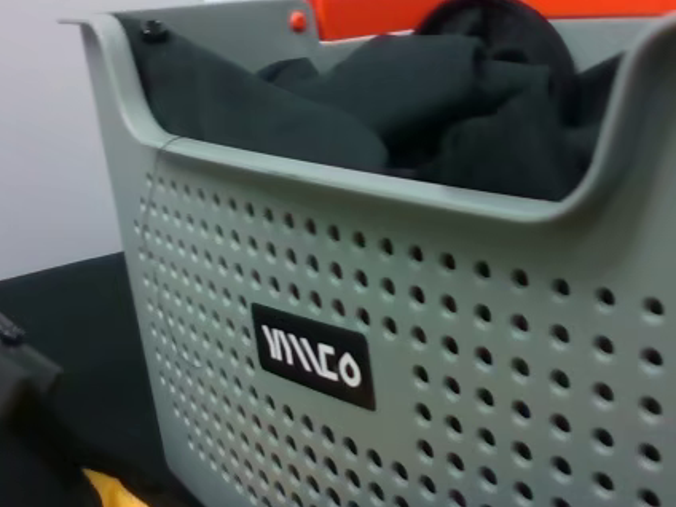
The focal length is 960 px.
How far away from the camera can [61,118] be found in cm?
73.7

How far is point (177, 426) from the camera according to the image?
380 millimetres

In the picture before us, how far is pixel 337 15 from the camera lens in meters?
0.465

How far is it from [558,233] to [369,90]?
0.158m

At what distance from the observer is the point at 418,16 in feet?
1.575

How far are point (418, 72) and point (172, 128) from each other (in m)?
0.087

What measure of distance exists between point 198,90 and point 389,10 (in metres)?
0.182

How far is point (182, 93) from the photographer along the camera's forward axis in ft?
1.051

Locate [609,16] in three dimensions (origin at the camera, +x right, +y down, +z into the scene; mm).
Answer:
(130, -113, 468)

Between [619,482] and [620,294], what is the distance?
0.041m

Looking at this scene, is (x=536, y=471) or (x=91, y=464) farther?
(x=91, y=464)

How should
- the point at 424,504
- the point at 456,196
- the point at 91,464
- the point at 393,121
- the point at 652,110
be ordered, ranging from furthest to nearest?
1. the point at 91,464
2. the point at 393,121
3. the point at 424,504
4. the point at 456,196
5. the point at 652,110

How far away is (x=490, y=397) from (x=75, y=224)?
588 mm

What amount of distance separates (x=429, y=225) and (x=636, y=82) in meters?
0.065

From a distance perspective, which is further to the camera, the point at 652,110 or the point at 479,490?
the point at 479,490

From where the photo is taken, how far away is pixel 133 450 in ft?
1.466

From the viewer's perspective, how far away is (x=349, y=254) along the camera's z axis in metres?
0.243

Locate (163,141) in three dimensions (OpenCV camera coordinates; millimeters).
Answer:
(-55, -36, 309)

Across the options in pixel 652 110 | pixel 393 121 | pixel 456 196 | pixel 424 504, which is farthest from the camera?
pixel 393 121

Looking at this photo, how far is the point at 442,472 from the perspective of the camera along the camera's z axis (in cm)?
23.6

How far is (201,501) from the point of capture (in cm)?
37.8

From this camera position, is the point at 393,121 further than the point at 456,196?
Yes

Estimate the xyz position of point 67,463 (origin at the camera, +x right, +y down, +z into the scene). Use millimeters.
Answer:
(-121, 94, 433)
